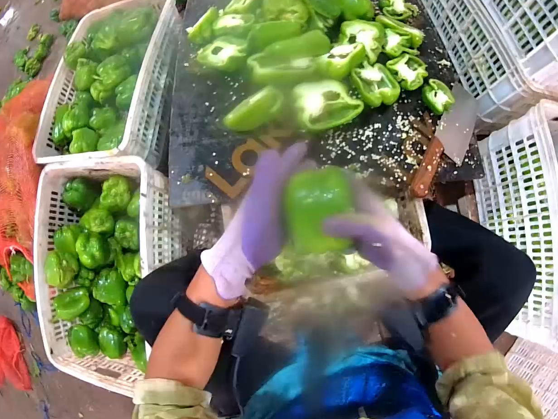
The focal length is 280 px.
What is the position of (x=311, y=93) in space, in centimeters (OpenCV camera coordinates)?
(5.2, -18.9, 43.0)

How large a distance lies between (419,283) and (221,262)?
0.705 ft

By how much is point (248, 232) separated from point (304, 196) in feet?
0.219

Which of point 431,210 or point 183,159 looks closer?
point 183,159

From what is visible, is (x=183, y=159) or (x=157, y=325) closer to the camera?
(x=157, y=325)

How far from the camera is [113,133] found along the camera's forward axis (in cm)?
59.6

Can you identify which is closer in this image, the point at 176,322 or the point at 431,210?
the point at 176,322

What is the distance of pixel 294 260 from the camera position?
56.1 centimetres

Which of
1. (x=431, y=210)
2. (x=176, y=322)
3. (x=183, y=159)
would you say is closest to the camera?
(x=176, y=322)

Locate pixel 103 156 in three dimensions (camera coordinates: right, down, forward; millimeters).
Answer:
(-368, -109, 497)

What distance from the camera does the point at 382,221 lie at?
27.8cm

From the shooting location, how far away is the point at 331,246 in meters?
0.285

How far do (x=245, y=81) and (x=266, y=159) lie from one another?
0.944ft

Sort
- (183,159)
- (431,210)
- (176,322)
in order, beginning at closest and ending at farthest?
1. (176,322)
2. (183,159)
3. (431,210)

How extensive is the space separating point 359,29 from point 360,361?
57.0 centimetres

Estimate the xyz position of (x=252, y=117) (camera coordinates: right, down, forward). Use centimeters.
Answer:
(-4.3, -14.5, 42.4)

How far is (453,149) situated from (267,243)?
1.348 feet

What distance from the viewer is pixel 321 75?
442mm

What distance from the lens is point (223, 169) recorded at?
1.525ft

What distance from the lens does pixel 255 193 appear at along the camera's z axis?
0.274m

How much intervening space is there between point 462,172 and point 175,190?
1.731ft

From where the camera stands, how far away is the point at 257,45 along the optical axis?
469mm

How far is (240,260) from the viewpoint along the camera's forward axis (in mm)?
283
